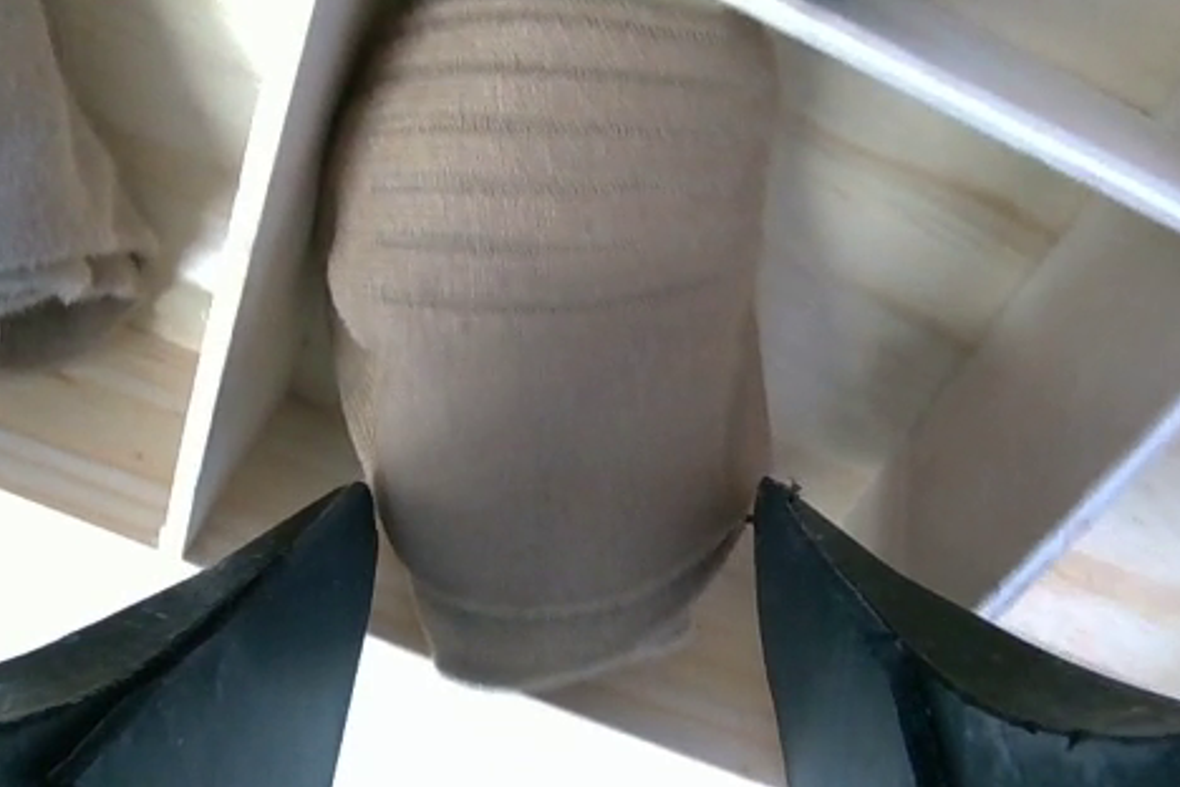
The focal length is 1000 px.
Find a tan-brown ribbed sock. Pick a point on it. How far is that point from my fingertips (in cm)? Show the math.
Where the fingertips would meet: at (559, 507), depth ≈ 14.9 cm
Tan-brown ribbed sock: at (550, 167), depth ≈ 11.3 cm
Forward = object depth − fingertip depth = 11.3 − 14.9 = -3.6 cm
Right of the fingertips ≈ 0.0 cm
Down from the fingertips ≈ -4.3 cm
Straight-line distance = √(forward² + right² + down²) = √((-3.6)² + 0.0² + (-4.3)²) = 5.6 cm
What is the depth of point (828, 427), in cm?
17.7
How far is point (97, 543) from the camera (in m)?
0.148
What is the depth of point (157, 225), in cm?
16.9
